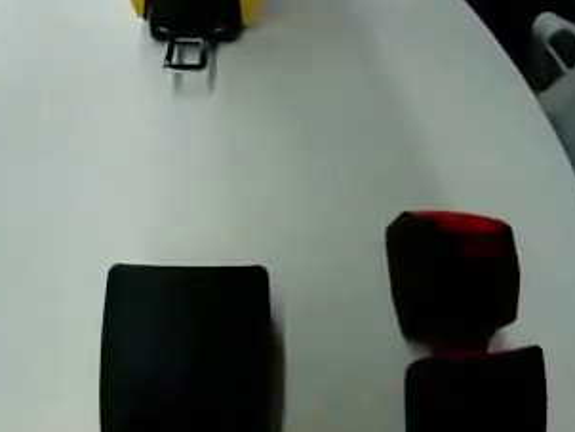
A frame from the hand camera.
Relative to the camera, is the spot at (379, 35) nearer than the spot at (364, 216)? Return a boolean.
False
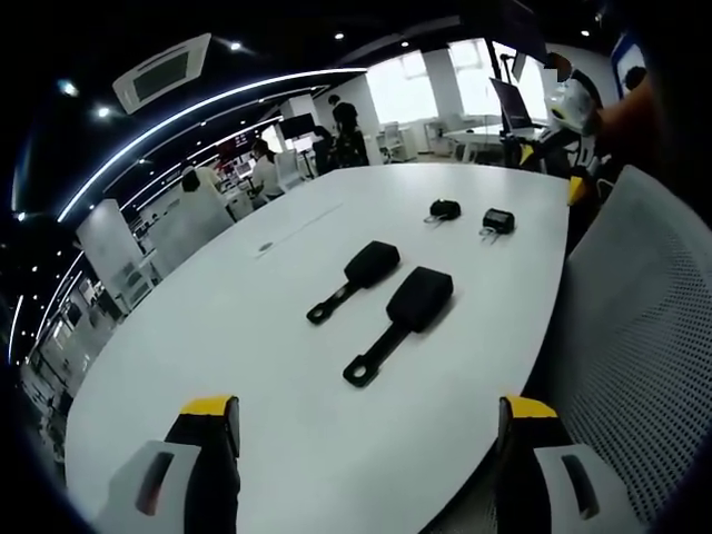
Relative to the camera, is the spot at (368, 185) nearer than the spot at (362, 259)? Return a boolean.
False
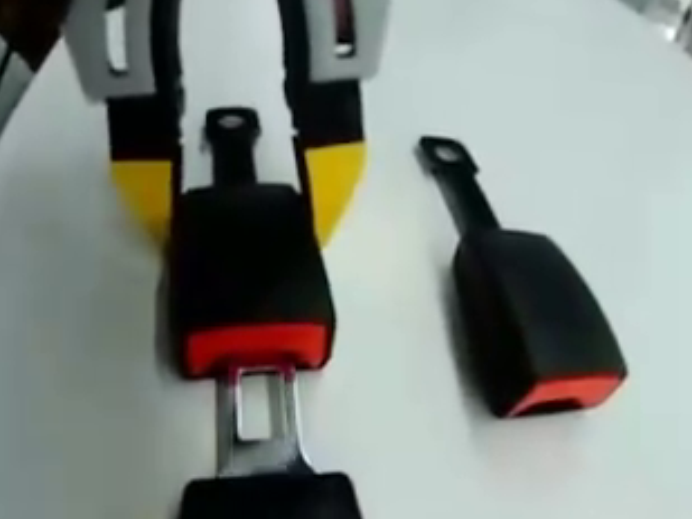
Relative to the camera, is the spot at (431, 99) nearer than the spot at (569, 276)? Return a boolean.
False
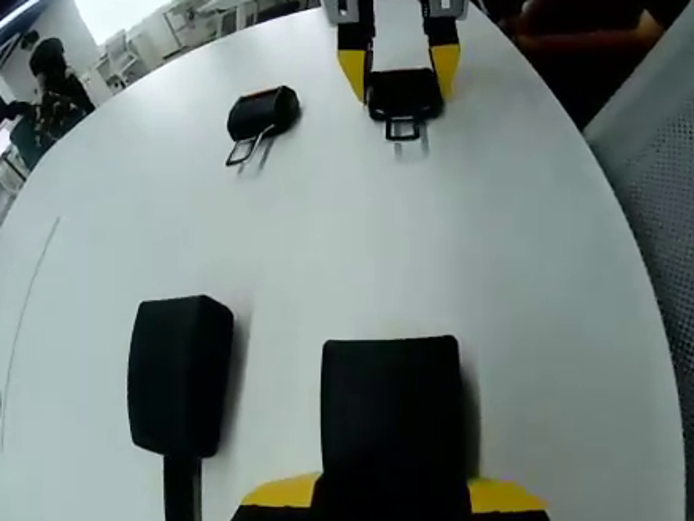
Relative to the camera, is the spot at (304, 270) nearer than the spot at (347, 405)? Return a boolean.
False
